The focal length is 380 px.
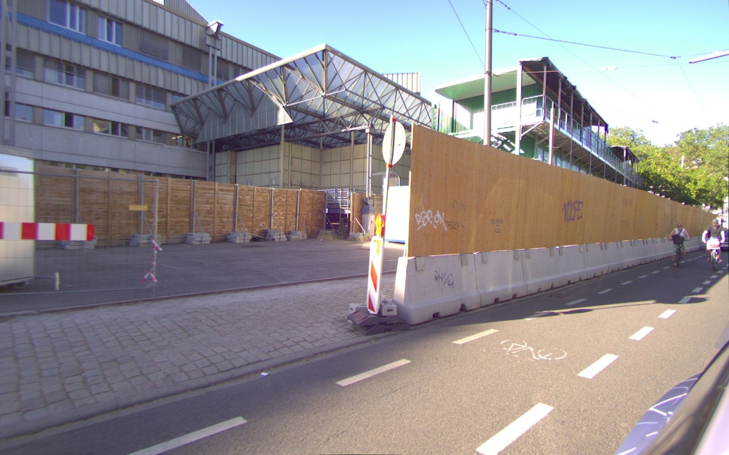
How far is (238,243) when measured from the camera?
1565 centimetres

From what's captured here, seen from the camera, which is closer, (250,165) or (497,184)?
(497,184)

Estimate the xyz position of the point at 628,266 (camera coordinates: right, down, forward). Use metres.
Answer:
(9.88, 1.54, 13.84)

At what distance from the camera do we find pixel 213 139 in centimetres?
2962

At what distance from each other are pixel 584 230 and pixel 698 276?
4294 mm

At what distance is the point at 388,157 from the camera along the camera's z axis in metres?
5.49

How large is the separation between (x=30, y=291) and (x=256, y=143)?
74.2ft

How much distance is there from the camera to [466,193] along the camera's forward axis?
6886mm

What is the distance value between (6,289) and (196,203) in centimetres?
946

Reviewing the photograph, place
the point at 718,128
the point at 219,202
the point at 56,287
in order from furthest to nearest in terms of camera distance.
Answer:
the point at 718,128
the point at 219,202
the point at 56,287

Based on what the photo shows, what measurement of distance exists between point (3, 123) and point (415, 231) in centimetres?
2514

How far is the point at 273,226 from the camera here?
1885cm

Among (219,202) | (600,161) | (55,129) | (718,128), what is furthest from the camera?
(718,128)

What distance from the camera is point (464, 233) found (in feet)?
22.5

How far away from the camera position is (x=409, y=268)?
19.2ft

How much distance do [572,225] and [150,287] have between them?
10.4 m

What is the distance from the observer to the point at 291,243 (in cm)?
1652

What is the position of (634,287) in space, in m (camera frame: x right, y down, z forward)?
(7.00, 1.58, 9.60)

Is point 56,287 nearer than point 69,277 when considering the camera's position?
Yes

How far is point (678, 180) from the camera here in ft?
138

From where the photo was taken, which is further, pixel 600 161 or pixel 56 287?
pixel 600 161

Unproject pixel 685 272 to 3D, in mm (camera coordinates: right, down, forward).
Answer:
(11225, 1615, 12971)

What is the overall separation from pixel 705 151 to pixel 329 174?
278 feet
